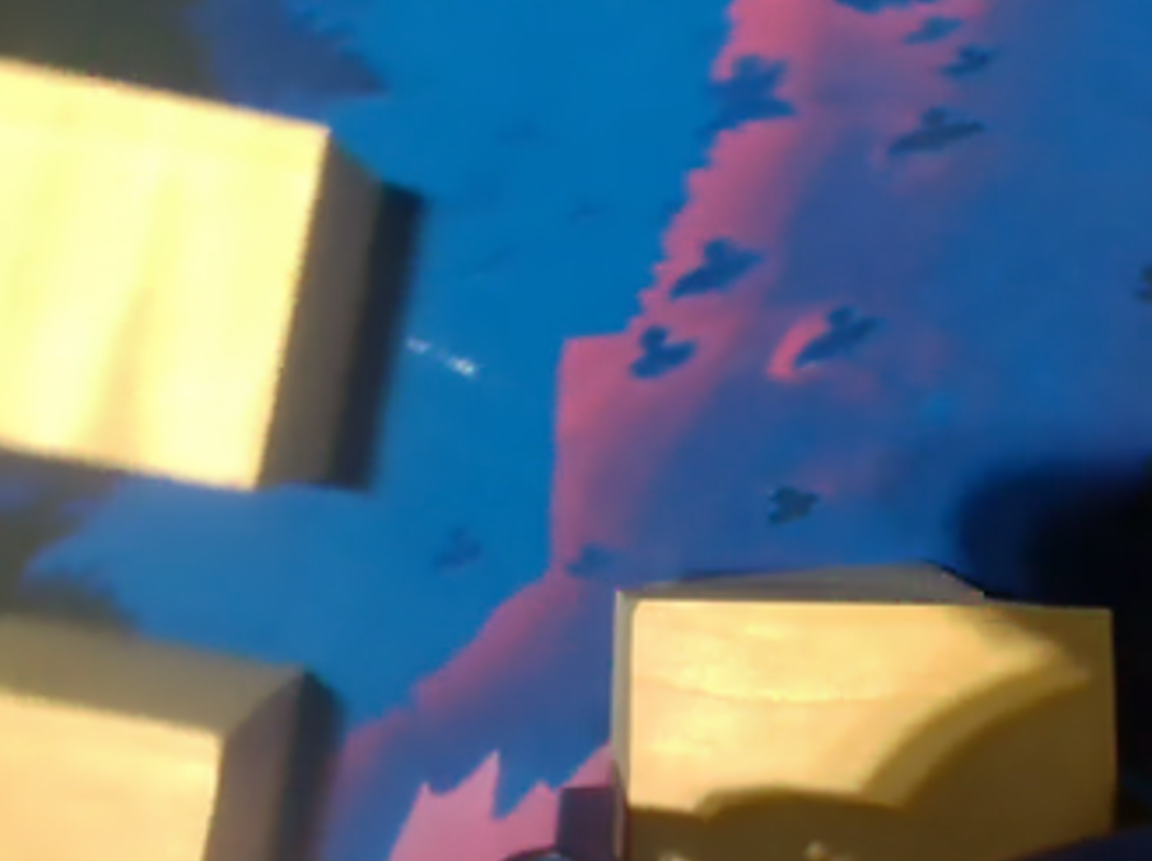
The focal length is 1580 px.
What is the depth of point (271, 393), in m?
0.261
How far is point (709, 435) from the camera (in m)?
0.314
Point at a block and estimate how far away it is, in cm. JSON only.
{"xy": [162, 215], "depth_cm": 26.1}
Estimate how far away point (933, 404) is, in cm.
31.2
